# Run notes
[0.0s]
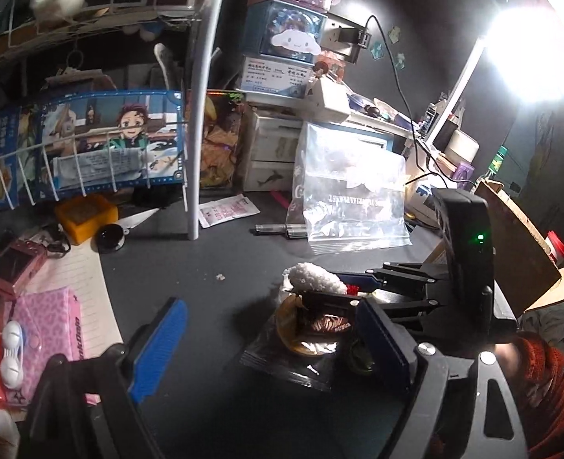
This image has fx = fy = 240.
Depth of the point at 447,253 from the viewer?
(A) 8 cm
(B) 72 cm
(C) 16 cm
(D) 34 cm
C
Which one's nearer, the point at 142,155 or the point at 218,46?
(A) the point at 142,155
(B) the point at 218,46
A
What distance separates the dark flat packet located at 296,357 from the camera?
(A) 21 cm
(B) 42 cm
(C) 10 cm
A
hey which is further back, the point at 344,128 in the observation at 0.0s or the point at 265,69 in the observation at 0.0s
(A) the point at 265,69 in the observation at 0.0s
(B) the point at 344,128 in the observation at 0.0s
B
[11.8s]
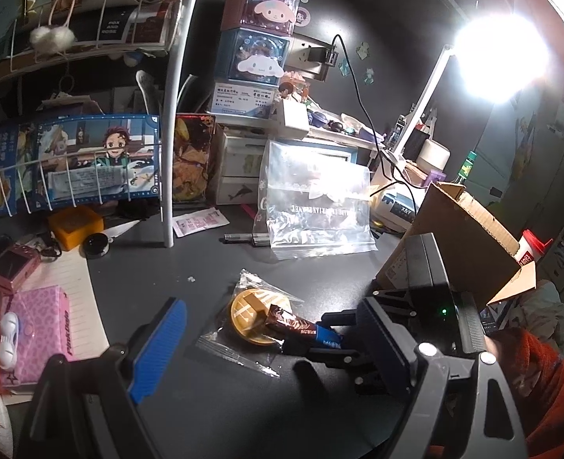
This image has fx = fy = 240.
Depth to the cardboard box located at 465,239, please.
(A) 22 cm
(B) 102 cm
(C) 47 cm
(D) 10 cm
A
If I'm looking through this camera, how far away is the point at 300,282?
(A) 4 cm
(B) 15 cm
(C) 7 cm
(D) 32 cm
D
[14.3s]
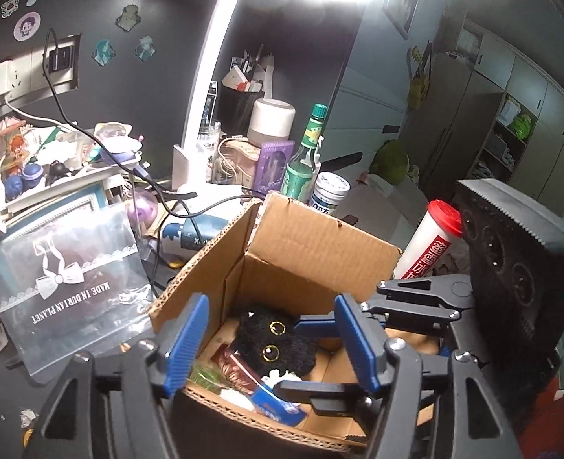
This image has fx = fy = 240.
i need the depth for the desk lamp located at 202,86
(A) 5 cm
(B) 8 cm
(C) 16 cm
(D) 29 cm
D
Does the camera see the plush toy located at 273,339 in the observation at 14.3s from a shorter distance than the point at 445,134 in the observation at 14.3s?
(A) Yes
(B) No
A
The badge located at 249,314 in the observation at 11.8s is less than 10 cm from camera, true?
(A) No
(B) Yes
A
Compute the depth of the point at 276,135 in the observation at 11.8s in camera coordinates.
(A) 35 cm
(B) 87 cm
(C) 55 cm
A
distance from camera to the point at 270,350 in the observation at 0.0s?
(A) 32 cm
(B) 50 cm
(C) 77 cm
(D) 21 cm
D
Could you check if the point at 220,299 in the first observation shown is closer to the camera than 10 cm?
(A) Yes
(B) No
B
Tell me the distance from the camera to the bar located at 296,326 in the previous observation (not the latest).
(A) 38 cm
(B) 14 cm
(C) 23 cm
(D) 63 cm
C
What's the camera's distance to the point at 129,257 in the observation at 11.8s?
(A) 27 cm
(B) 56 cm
A
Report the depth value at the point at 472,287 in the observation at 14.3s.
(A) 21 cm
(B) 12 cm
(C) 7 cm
B
